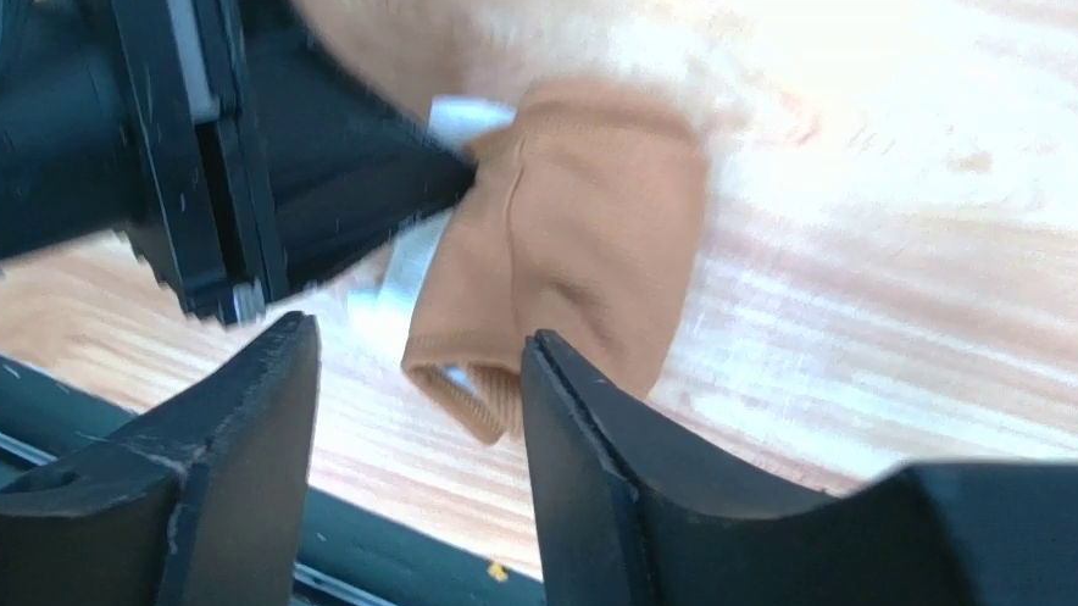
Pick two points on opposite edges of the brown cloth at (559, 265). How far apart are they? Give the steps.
Real size: about 7.1 cm
Endpoints: (447, 227), (682, 307)
Size in pixels = sqrt((682 - 447)^2 + (307 - 227)^2) = 248 px
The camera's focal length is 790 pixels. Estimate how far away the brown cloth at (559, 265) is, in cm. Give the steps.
Depth = focal length * real size / size in pixels = 790 * 7.1 / 248 = 22.6 cm
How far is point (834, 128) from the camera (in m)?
0.238
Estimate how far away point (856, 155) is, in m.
0.237
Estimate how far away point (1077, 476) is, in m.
0.034
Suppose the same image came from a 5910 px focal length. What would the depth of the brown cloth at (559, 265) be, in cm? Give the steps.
Depth = focal length * real size / size in pixels = 5910 * 7.1 / 248 = 169.2 cm
